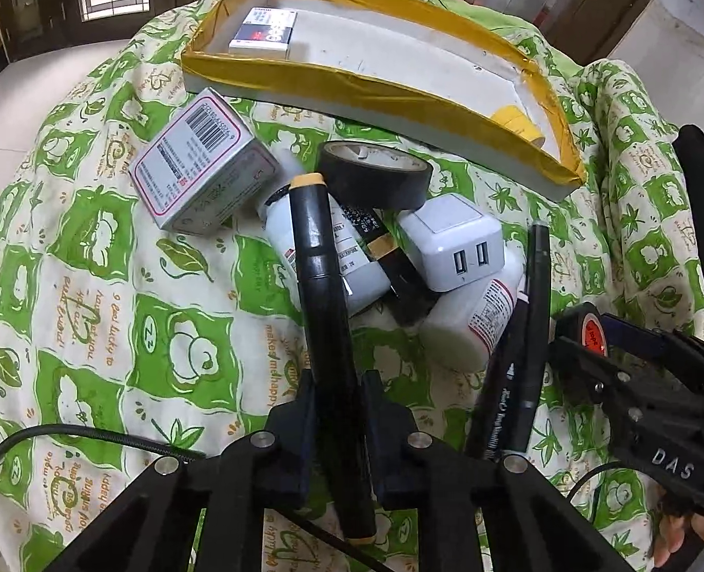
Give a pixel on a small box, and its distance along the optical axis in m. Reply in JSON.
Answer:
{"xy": [266, 33], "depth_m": 0.143}

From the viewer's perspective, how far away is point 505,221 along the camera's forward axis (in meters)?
0.182

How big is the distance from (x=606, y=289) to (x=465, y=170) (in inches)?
6.24

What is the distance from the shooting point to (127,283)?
0.104 m

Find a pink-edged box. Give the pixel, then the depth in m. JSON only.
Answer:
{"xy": [202, 161], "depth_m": 0.091}

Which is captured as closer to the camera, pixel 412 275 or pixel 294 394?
pixel 294 394

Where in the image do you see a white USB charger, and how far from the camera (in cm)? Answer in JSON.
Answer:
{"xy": [453, 243], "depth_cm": 12.3}

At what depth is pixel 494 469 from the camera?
6.6 centimetres

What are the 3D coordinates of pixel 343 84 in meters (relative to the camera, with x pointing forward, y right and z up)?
(0.150, -0.003, 0.112)

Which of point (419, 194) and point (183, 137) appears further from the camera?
point (419, 194)

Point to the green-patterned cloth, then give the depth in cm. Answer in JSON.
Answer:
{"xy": [86, 302], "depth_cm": 9.4}

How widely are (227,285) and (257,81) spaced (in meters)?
0.123

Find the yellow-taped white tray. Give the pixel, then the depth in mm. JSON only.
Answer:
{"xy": [379, 84], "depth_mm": 147}

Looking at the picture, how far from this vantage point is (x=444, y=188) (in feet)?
0.600

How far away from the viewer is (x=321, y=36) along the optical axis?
21.4 centimetres

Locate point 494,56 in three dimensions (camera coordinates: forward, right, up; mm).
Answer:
(252, 159, 253)

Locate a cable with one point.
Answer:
(60,430)

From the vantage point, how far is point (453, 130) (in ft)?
0.560

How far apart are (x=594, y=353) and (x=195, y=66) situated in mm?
265

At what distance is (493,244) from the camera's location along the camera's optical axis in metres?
0.125

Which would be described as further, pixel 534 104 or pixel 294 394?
pixel 534 104

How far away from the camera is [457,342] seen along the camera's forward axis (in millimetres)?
124

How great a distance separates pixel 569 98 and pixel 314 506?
0.440 m
